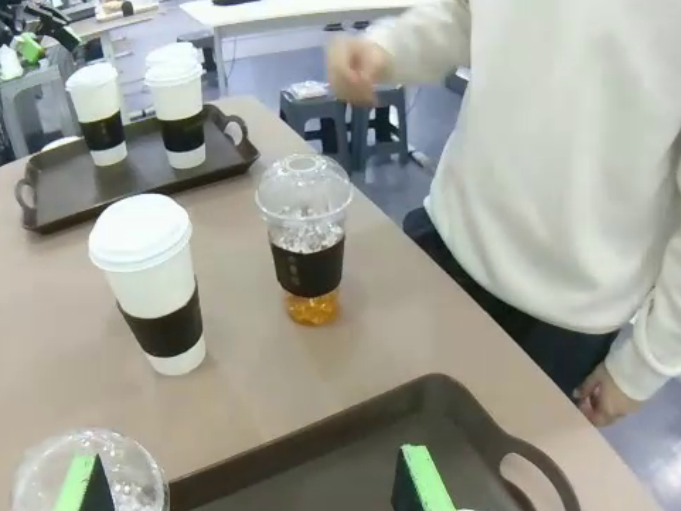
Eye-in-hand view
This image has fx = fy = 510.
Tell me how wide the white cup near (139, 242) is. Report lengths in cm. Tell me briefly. My estimate is 7.5 cm.
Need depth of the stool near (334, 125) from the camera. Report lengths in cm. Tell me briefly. It's 246.0 cm away.
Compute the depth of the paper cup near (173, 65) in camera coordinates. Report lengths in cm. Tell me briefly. Around 71.4 cm.
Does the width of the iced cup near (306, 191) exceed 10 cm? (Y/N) N
